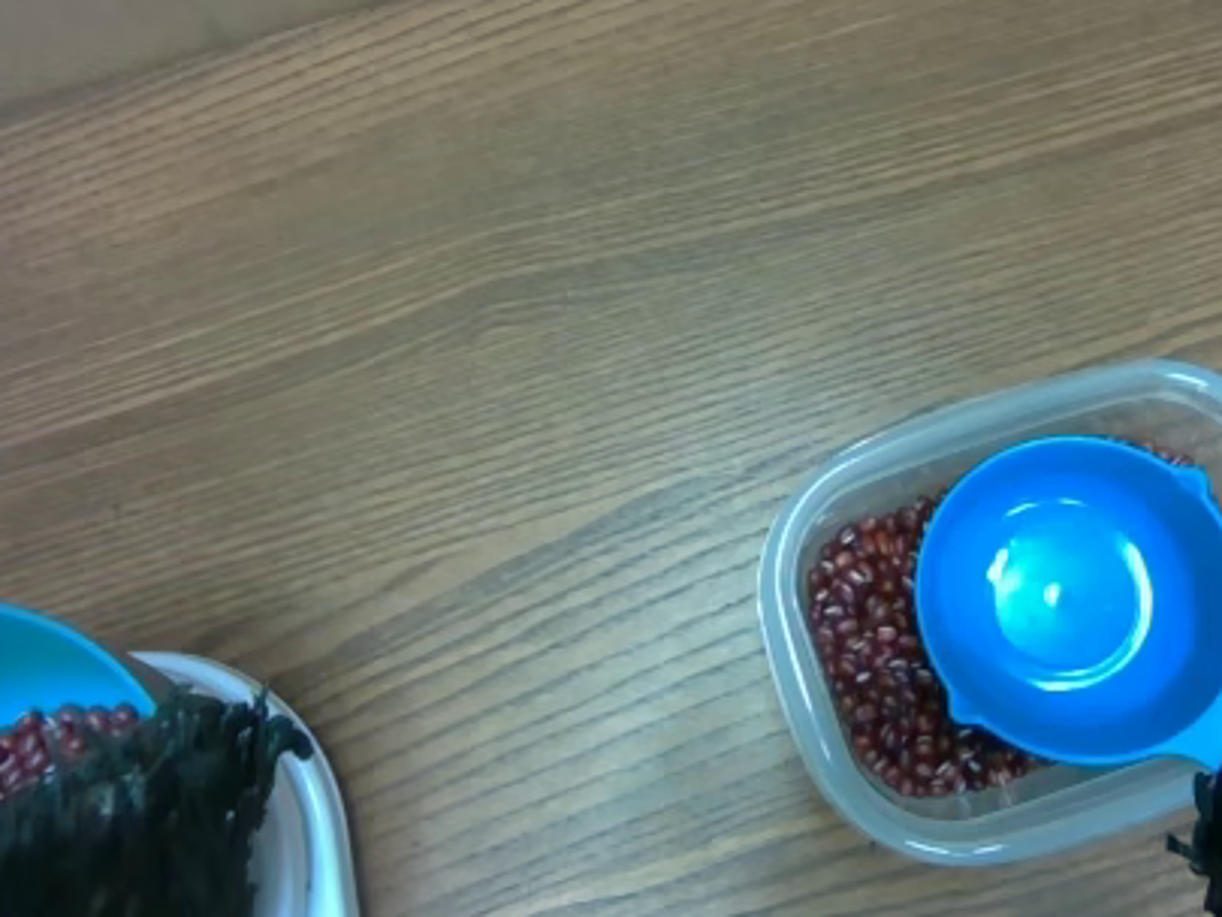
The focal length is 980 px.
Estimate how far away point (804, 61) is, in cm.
41.9
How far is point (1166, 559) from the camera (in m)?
0.283
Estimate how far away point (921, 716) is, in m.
0.296
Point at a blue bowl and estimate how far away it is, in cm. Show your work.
Pixel: (1084, 595)
Opposite edges: (1080, 764), (1088, 439)
Size in pixels = √((1088 − 1080)² + (764 − 439)²) = 325 px
Actual size ≈ 8.8 cm
Distance from the camera = focal length × actual size ÷ size in pixels = 980 × 8.8 ÷ 325 = 26.5 cm
